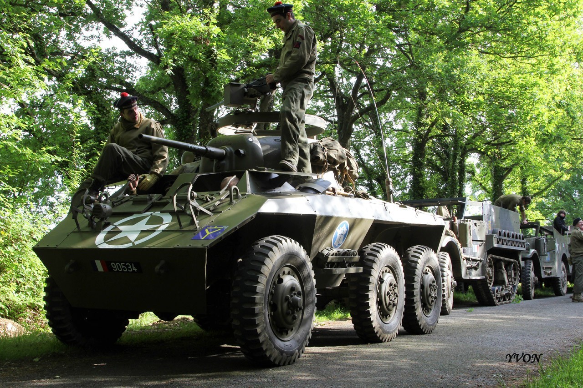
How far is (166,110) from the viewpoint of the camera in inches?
786

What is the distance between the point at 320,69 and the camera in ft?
57.9

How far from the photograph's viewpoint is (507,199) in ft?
53.6

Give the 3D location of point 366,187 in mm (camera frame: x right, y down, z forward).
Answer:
(3799, -321, 31016)

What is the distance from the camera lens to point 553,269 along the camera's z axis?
52.2ft

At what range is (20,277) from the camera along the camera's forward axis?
29.5 ft

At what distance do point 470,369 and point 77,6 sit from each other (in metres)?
15.7

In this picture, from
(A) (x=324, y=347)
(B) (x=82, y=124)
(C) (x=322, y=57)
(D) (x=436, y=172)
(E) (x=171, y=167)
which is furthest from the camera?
(D) (x=436, y=172)

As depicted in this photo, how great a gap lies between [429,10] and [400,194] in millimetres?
14786

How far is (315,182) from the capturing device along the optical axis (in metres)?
6.49

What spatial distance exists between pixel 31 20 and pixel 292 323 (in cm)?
1206

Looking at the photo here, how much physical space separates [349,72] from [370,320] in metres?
13.4

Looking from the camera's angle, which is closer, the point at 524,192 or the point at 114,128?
the point at 114,128

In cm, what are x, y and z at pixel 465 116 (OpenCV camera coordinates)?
(537, -240, 1895)

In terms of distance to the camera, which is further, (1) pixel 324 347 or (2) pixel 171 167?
(2) pixel 171 167

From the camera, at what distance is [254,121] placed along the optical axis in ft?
25.2

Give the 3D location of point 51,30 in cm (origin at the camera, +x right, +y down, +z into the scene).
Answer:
(-630, -430, 1616)

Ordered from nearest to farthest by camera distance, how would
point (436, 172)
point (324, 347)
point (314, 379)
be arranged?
1. point (314, 379)
2. point (324, 347)
3. point (436, 172)

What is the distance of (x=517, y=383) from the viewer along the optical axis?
4.56 metres

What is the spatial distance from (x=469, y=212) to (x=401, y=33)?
7.86 metres

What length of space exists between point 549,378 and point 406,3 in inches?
630

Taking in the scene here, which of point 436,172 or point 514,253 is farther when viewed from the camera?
point 436,172

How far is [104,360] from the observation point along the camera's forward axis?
5.73m
